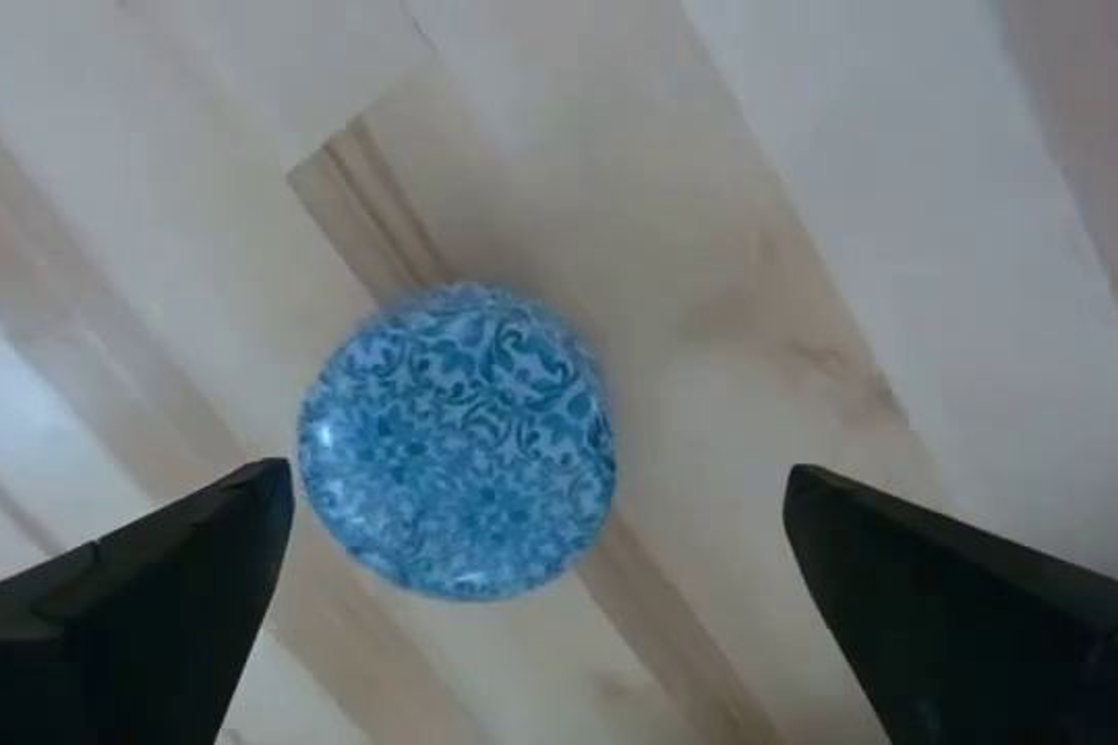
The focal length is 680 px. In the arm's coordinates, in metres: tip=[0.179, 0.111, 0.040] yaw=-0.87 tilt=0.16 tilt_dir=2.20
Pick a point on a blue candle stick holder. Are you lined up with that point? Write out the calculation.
Blue candle stick holder: pixel (454, 439)
Where the gripper would land: (550, 453)
Gap right in the picture ≈ -0.017 m
Gap up in the picture ≈ 0.001 m
Picture right, in the arm's axes = (cos(yaw), sin(yaw)) = (cos(-0.87), sin(-0.87)) = (0.645, -0.764)
Picture up, in the arm's axes = (-sin(yaw), cos(yaw)) = (0.764, 0.645)
Move = gap right × picture right + gap up × picture up = -0.017 × (0.645, -0.764) + 0.001 × (0.764, 0.645) = (-0.010, 0.014) m
Goal = tip + move = (0.179, 0.111) + (-0.010, 0.014) = (0.169, 0.125) m
Length of the move = √((-0.010)² + 0.014²) = 0.017 m
Lined up (within 0.02 m)? 0.017 < 0.02, so yes
